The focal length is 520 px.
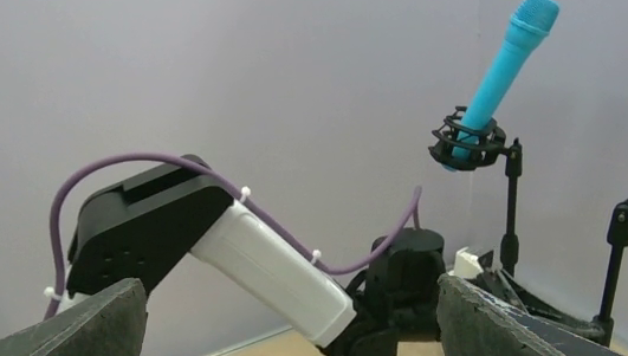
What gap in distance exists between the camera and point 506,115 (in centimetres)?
86.0

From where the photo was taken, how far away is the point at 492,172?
916 mm

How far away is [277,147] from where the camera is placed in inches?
30.57

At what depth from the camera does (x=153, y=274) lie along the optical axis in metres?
0.37

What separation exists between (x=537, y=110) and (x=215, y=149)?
0.49 m

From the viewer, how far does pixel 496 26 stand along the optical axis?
84.6 cm

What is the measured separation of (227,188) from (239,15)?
0.39 meters

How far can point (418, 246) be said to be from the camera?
0.48m

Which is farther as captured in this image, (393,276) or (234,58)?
(234,58)

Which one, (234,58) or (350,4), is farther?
(350,4)

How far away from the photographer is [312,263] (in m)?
0.46

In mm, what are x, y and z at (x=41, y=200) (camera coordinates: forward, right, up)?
(653, -355, -29)

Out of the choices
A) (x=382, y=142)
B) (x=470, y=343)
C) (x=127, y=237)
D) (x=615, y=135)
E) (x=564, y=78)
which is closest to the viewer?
(x=470, y=343)

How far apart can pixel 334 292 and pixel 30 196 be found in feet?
1.42

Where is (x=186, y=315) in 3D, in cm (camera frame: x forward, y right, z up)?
(78.6, -20.2, -21.6)

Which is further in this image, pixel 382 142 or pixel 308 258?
pixel 382 142

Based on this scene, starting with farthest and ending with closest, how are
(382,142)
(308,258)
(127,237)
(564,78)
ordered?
(382,142) → (564,78) → (308,258) → (127,237)

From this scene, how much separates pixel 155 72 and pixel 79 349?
61.4 centimetres

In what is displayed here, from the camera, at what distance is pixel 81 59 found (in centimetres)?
63.0

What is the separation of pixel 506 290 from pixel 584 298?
13.00 inches

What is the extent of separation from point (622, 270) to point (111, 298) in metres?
0.77

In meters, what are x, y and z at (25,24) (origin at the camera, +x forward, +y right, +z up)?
(0.595, -0.334, 0.177)

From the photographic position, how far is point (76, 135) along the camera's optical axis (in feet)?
2.13
